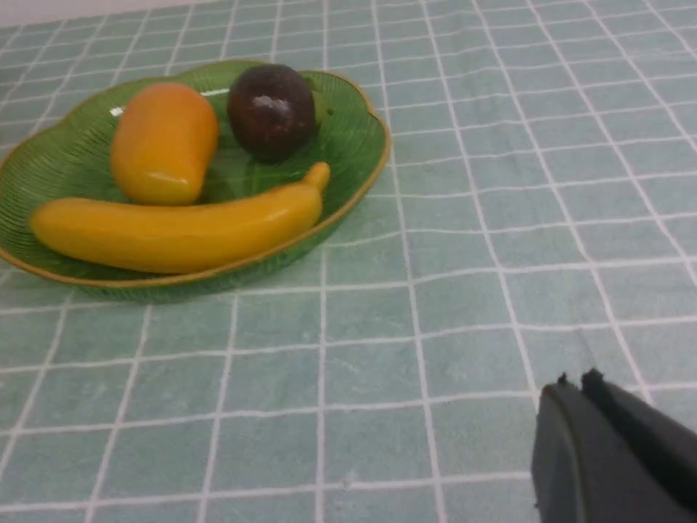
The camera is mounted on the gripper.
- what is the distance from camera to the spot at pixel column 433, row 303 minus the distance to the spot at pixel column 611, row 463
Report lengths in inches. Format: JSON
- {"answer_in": 10.2}
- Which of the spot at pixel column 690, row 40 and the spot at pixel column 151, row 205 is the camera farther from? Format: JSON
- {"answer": "spot at pixel column 690, row 40"}
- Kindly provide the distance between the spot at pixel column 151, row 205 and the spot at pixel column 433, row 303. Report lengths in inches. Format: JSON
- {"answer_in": 7.0}
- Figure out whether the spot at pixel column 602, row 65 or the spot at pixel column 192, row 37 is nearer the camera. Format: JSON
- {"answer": "spot at pixel column 602, row 65"}
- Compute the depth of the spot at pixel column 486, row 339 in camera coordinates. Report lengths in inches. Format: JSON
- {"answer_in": 12.8}
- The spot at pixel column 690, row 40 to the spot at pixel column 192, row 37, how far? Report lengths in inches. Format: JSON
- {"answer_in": 17.5}
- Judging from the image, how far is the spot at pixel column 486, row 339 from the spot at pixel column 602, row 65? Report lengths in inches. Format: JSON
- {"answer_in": 12.2}
